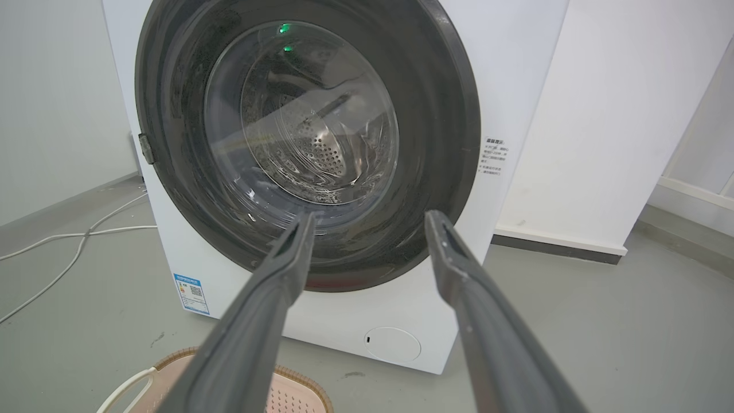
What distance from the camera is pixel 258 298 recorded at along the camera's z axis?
0.257 ft

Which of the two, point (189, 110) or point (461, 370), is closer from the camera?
point (189, 110)

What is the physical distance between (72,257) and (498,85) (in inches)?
50.09

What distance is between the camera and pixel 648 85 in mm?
759

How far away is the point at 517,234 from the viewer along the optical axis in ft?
3.456

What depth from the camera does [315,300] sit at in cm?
57.1

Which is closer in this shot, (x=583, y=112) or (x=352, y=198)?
(x=352, y=198)

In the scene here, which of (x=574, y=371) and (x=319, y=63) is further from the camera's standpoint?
(x=574, y=371)

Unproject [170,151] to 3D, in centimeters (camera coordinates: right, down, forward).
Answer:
(-31.4, -8.1, 44.8)

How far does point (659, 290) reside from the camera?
0.897 metres

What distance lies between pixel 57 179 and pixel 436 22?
4.601ft

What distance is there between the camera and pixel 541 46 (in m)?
0.310

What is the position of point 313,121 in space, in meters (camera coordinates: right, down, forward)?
(-0.083, -0.130, 0.454)

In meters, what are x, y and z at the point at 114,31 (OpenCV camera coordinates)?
(-0.375, -0.256, 0.403)

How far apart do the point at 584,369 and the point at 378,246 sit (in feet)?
2.089

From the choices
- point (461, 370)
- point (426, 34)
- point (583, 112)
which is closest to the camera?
point (426, 34)

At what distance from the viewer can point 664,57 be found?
0.720 meters

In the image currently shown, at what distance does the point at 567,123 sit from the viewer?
0.851 meters

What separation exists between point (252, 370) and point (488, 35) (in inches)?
14.85

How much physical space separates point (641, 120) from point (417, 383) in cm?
97.4

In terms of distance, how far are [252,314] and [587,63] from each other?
1049 millimetres

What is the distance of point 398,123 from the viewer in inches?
14.38

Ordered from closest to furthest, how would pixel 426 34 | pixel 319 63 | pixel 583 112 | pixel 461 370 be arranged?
pixel 426 34 < pixel 319 63 < pixel 461 370 < pixel 583 112
